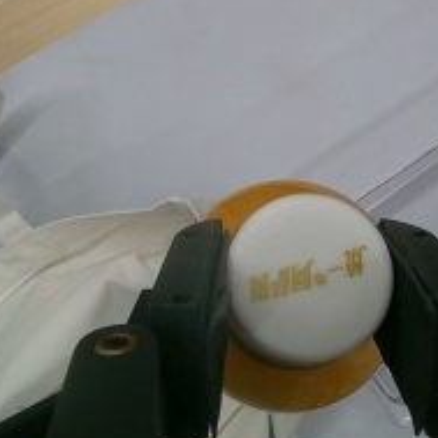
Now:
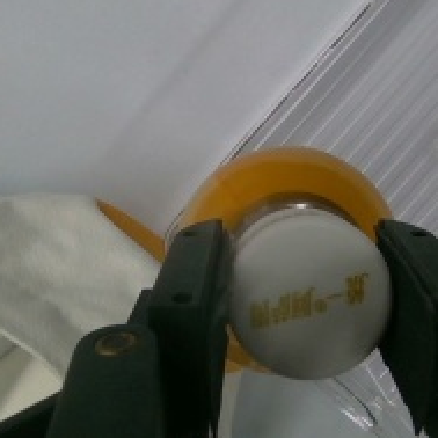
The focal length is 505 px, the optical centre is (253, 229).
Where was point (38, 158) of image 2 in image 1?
[210, 201]
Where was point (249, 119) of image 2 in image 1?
hidden
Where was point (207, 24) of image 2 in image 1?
[329, 149]
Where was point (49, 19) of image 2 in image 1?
[239, 127]
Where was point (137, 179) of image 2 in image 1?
hidden
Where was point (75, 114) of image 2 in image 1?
[239, 181]
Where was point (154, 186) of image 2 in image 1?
hidden
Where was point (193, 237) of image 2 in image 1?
on the gripper
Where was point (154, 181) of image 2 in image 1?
hidden
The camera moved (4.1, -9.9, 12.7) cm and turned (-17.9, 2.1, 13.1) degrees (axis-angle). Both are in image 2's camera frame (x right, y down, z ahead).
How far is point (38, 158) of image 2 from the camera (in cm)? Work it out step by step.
In image 1: (210, 201)
Lens distortion: small
Corrected for the turn = (210, 201) rotated by (17.9, -2.1, -13.1) degrees = (163, 49)
Shift in x = 163 − 38 = 125 px
Pixels from centre = 163 − 253 = -90 px
Depth = (focal length × move right − pixels from centre × move ahead) ÷ shift = (505 × 4.1 − (-90) × 12.7) ÷ 125 = (2070.5 − (-1143)) ÷ 125 = 3213.5 ÷ 125 = 25.7 cm
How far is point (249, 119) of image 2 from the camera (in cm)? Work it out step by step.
In image 1: hidden, so can't triangulate
Depth by eye ≈ 25.7 cm
